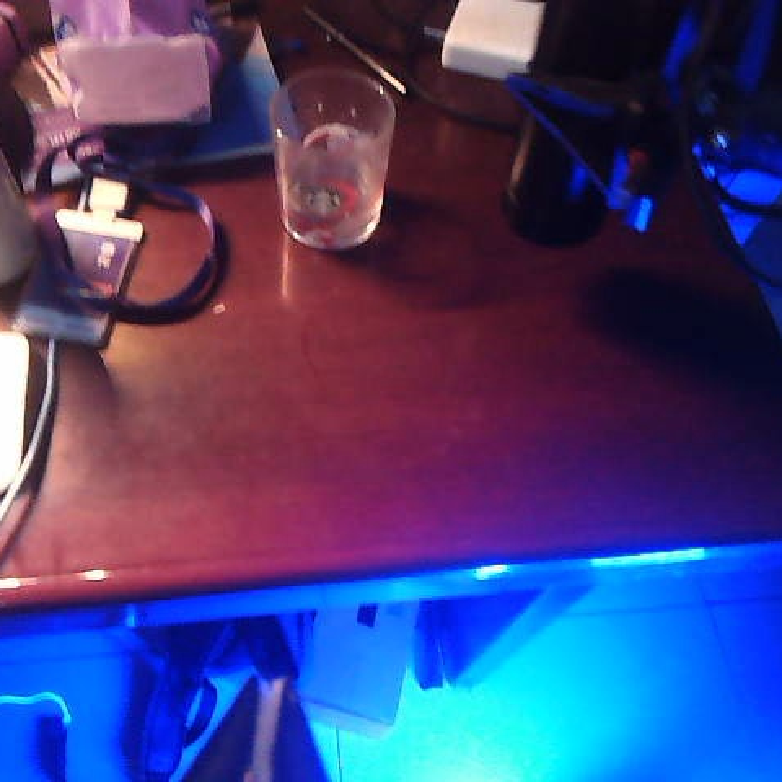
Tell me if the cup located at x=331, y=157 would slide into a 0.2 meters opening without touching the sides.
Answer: Yep.
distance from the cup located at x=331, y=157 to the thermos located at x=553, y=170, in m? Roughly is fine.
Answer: 0.13
